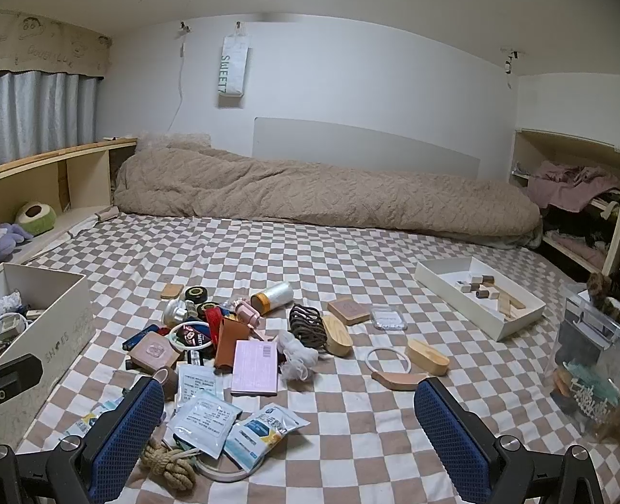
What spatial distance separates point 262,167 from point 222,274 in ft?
2.132

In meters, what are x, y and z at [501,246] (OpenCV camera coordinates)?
(0.849, -0.052, 1.125)

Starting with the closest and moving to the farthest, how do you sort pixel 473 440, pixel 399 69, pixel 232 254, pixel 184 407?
pixel 473 440 → pixel 184 407 → pixel 232 254 → pixel 399 69

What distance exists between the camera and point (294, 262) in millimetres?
800

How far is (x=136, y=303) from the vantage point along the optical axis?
21.37 inches

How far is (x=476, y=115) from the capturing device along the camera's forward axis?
129.7 cm

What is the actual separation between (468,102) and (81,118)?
1.962 meters

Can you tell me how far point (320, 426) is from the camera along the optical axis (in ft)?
1.070

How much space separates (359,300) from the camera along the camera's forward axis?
2.151 ft

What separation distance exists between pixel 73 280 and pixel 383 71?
1461 mm

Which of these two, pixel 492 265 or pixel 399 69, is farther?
pixel 399 69

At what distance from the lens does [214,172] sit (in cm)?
112.2

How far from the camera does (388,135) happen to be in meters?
1.332

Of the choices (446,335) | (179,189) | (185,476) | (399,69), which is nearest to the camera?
(185,476)

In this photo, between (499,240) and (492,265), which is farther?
(499,240)

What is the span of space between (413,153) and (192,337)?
1.324 metres

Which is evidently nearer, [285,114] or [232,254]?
[232,254]

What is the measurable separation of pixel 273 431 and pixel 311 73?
1408 millimetres

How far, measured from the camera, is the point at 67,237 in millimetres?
747

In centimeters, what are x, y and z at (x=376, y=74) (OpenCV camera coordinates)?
(33.0, -86.9, 122.9)

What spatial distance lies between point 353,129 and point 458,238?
67.9cm

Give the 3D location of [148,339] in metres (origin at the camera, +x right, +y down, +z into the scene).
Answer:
(-0.260, 0.134, 0.412)

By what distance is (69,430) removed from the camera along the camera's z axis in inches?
8.84
